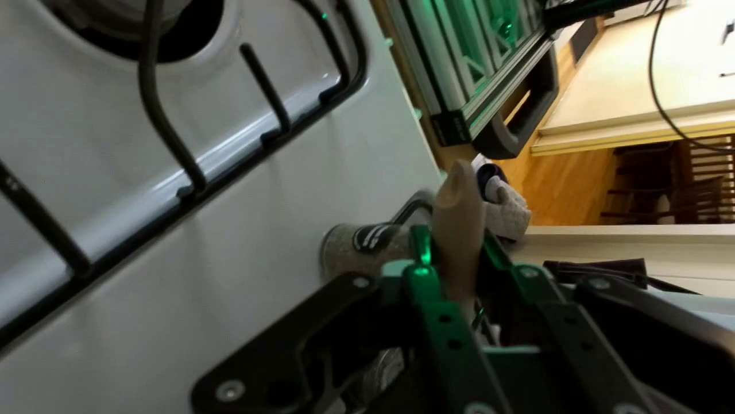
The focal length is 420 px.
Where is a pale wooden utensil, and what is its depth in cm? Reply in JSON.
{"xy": [459, 213], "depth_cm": 14.4}
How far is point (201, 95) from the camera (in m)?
0.24
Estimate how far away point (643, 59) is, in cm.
259.3
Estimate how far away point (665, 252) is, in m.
1.48
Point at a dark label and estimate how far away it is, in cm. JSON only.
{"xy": [363, 246], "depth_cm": 24.7}
